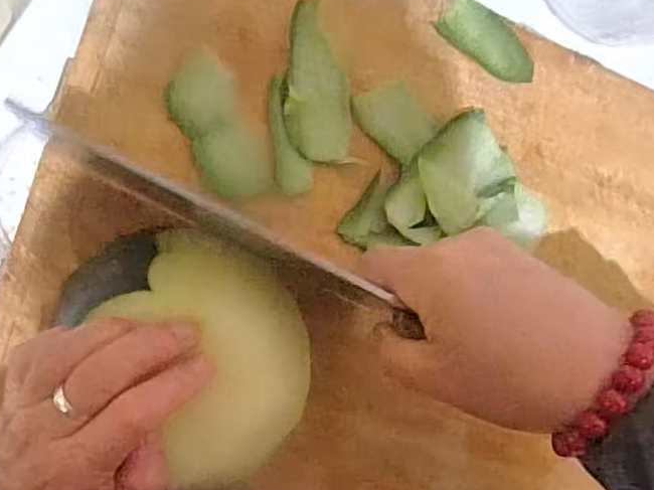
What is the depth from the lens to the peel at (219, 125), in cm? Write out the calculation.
Opposite edges: (184, 62), (253, 199)
Real span across the view ≈ 8.2 cm
Apparent span = √((253 − 184)² + (199 − 62)²) = 153 px
Focal length ≈ 620 px
Depth = focal length × real span / apparent span = 620 × 8.2 / 153 = 33.2 cm
